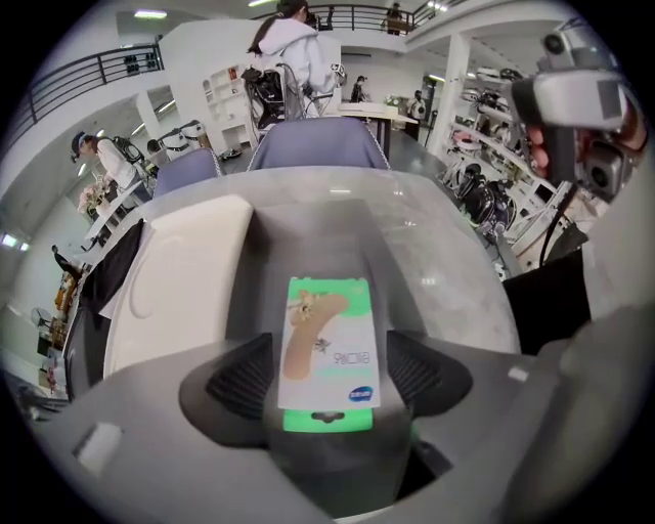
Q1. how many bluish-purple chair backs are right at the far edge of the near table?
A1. two of them

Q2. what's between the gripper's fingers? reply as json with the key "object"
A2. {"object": "green and white box with a tan strip pictured on it"}

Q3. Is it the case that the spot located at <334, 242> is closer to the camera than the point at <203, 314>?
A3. No.

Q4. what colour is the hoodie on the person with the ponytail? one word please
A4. white

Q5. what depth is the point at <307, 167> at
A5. Relative to the camera, the point at <307, 167> sits at a depth of 316mm.

